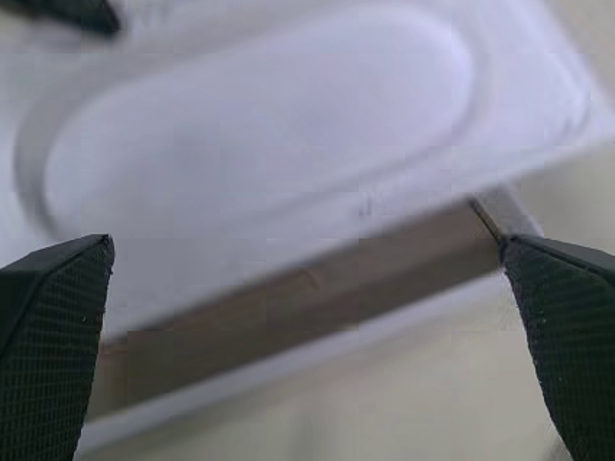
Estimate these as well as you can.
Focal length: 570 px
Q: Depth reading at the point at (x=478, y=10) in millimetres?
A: The depth is 202 millimetres.
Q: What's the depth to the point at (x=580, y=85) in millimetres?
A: It's about 196 millimetres away.
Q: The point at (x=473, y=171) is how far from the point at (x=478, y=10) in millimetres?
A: Straight line: 64 millimetres.
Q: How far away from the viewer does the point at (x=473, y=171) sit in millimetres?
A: Roughly 179 millimetres from the viewpoint.
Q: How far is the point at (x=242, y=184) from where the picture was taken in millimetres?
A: About 169 millimetres from the camera.
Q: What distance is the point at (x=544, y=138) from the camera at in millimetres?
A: It's roughly 186 millimetres from the lens.
